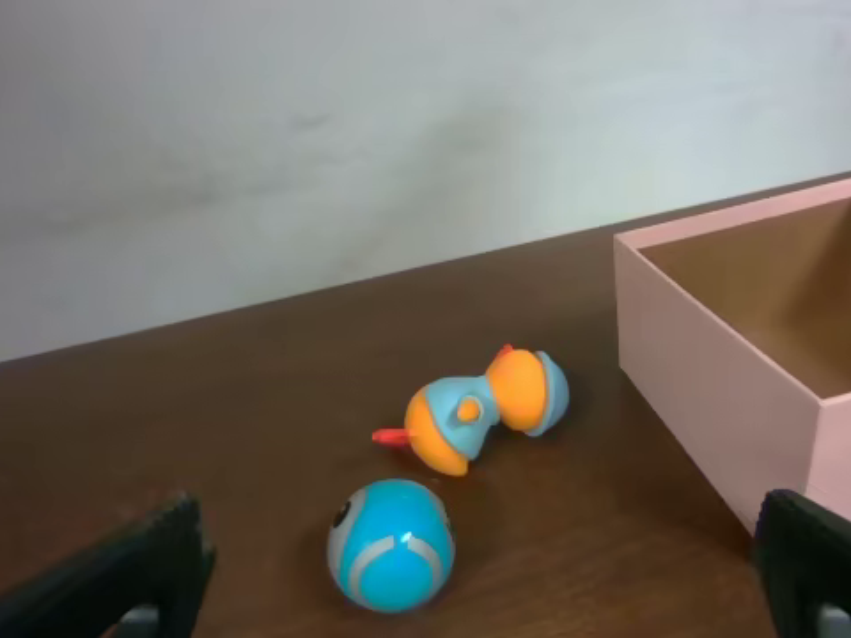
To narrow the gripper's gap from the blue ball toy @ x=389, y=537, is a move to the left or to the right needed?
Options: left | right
left
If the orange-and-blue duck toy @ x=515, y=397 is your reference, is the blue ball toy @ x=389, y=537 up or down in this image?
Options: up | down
down
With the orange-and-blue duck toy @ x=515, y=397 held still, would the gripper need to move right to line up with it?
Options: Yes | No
Yes
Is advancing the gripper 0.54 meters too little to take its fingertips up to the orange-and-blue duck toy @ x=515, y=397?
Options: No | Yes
No
